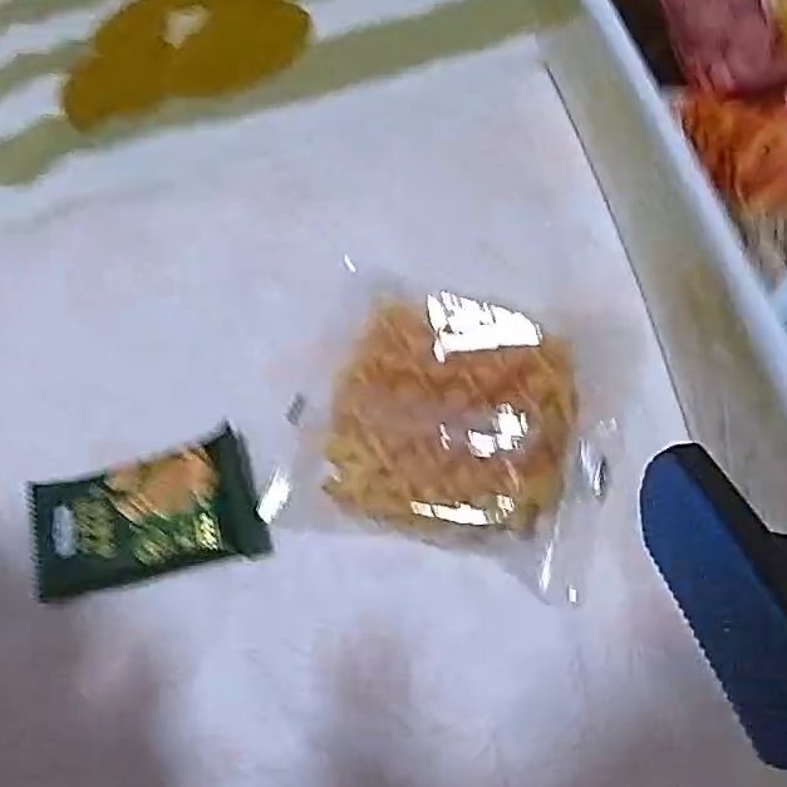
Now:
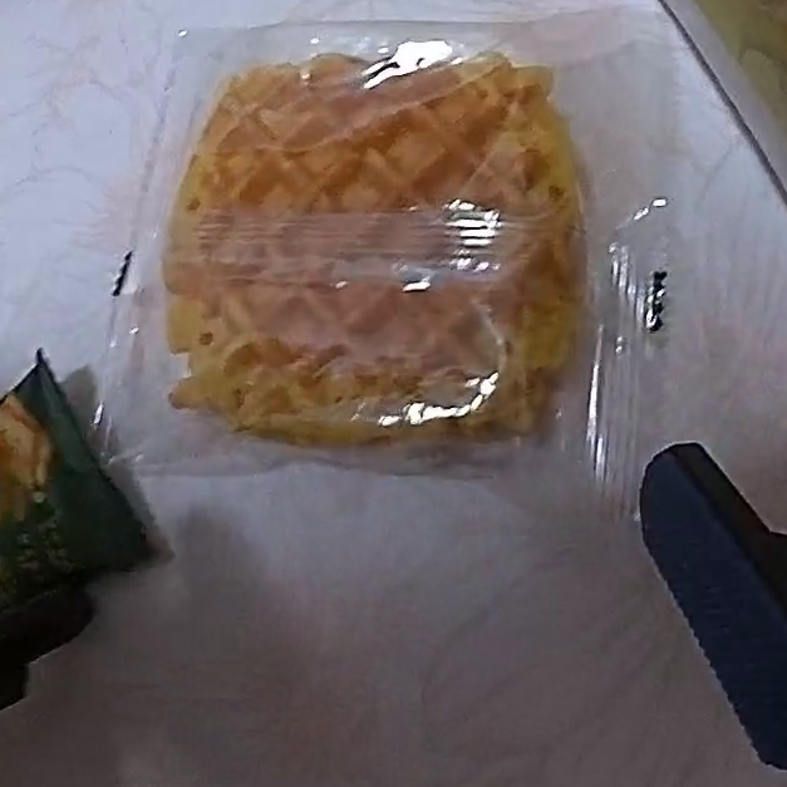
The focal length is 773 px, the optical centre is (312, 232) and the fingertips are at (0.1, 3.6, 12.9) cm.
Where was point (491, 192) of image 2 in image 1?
[525, 405]
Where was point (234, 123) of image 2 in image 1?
[389, 339]
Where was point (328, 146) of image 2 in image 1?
[441, 363]
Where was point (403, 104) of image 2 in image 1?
[486, 349]
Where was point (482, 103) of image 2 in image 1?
[529, 357]
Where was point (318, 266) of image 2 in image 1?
[425, 429]
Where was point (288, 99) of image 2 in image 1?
[421, 332]
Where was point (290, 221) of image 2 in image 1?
[412, 401]
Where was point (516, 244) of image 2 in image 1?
[534, 434]
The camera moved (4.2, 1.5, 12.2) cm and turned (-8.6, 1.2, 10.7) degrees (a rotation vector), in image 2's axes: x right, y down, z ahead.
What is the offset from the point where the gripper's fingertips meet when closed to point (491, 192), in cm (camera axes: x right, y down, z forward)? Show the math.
Same point in image 1: (525, 405)
Lens distortion: too large to triangulate
Depth ≈ 13.7 cm
Right of the camera = (x - centre x) · depth / focal length = (491 - 312) · 13.7 / 773 = 3.2 cm
Down from the camera = (y - centre y) · depth / focal length = (192 - 232) · 13.7 / 773 = -0.7 cm
Offset = (right, down, depth) - fingertips = (3.2, -0.7, 13.7) - (0.1, 3.6, 12.9) = (3.1, -4.3, 0.8) cm
Would the fingertips close on that exact spot? no
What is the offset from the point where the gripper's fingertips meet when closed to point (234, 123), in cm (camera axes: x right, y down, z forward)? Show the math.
Same point in image 1: (389, 339)
Lens distortion: small
Corrected for the turn = (389, 339) rotated by (8.6, -1.2, -10.7) degrees = (380, 208)
Parallax in x = 380 - 234 = 146 px
Pixels from centre = 380 - 312 = 68 px
Depth = (focal length · move right - pixels from centre · move ahead) / parallax = (773 · 4.2 - 68 · 12.2) / 146 = (3246.6 - 829.6) / 146 = 2417 / 146 = 16.6 cm
Right of the camera = (x - centre x) · depth / focal length = (234 - 312) · 16.6 / 773 = -1.7 cm
Down from the camera = (y - centre y) · depth / focal length = (123 - 232) · 16.6 / 773 = -2.3 cm
Offset = (right, down, depth) - fingertips = (-1.7, -2.3, 16.6) - (0.1, 3.6, 12.9) = (-1.8, -5.9, 3.7) cm
Would the fingertips close on that exact spot? no
